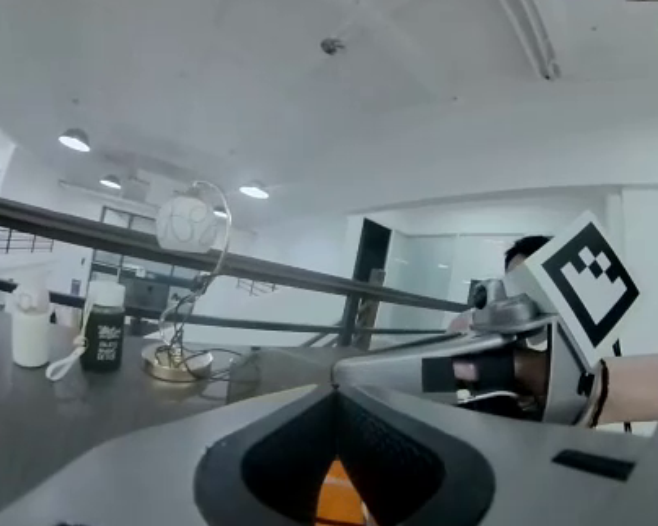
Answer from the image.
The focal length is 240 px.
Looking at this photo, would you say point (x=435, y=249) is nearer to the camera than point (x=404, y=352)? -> No
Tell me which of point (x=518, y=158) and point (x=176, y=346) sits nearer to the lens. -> point (x=176, y=346)
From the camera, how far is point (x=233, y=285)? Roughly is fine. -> Point (x=233, y=285) sits about 17ft away.
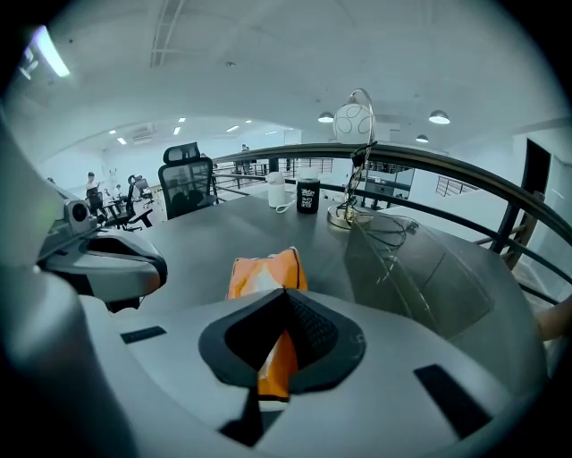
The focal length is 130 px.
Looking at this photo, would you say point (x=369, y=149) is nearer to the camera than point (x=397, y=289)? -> No
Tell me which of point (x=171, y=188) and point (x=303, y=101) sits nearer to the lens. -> point (x=171, y=188)
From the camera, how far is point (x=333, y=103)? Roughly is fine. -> Point (x=333, y=103) sits about 12ft away.
